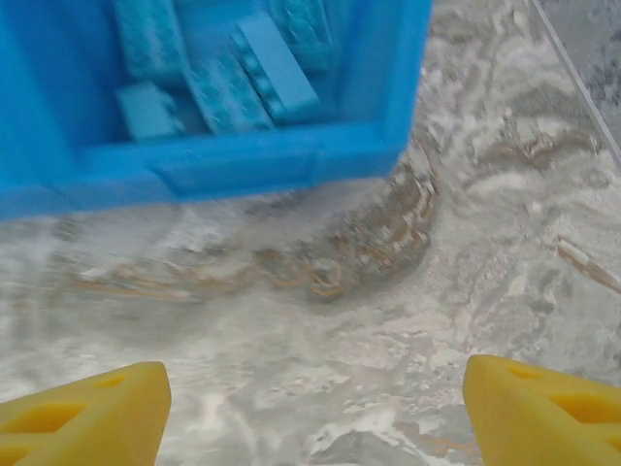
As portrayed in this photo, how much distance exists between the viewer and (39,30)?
0.132 meters

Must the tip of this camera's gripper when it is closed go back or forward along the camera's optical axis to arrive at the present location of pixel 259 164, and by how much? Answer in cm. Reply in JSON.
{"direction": "forward", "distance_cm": 7.8}

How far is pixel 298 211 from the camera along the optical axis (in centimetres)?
21.6

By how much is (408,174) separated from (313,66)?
0.284 feet

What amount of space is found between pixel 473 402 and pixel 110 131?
0.626ft

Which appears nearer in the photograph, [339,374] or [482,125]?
[339,374]

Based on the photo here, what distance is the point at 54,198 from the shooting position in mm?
163

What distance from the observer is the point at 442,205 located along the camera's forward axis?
227 millimetres

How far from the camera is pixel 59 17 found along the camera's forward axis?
0.149 meters

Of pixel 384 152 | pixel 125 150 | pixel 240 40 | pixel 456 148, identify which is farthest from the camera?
pixel 456 148

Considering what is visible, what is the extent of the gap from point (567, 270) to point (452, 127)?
111 mm

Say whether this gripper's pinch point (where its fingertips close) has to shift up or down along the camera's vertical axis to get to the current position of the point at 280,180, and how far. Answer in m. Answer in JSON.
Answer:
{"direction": "up", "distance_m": 0.062}

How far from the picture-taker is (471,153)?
0.241m

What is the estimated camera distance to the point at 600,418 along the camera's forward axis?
0.070 meters

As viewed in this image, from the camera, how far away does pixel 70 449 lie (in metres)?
0.058

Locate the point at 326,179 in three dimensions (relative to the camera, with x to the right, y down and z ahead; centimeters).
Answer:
(0.7, -2.8, 19.5)

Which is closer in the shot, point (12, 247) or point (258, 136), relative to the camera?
point (258, 136)

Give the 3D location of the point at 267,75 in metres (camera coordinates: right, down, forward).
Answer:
(-0.024, -0.085, 0.202)

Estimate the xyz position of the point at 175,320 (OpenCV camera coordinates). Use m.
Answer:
(-0.069, 0.044, 0.190)

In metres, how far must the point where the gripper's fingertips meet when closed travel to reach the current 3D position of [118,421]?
0.044

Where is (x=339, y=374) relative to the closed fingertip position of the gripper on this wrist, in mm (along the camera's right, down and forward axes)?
(13, 35, 97)

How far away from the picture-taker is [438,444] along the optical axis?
7.24 inches

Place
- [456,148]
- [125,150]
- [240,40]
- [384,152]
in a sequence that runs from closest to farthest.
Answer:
[125,150]
[384,152]
[240,40]
[456,148]

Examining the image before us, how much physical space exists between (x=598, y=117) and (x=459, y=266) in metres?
0.168

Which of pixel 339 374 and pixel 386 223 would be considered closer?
pixel 339 374

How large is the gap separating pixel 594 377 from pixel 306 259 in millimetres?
168

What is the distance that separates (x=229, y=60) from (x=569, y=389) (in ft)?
0.695
